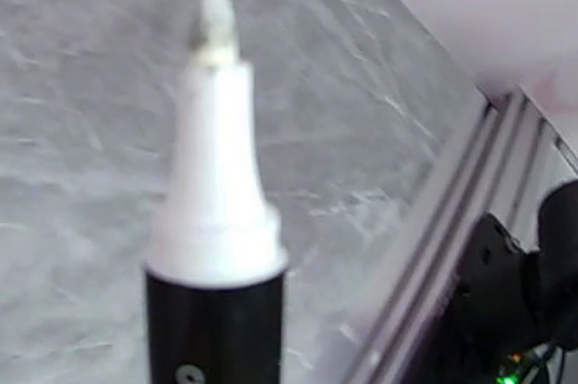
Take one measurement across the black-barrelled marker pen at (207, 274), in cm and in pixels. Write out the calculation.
Actual size ≈ 1.3 cm
Edges: (147, 274), (283, 274)
Apparent size = 283 − 147 = 136 px
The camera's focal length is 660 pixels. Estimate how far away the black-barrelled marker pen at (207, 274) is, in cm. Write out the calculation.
Distance = focal length × actual size / apparent size = 660 × 1.3 / 136 = 6.3 cm
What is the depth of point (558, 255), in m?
0.325
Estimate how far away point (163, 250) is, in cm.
6.0
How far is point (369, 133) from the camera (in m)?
0.467
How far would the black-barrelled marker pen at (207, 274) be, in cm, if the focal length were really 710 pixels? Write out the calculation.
Distance = focal length × actual size / apparent size = 710 × 1.3 / 136 = 6.8 cm
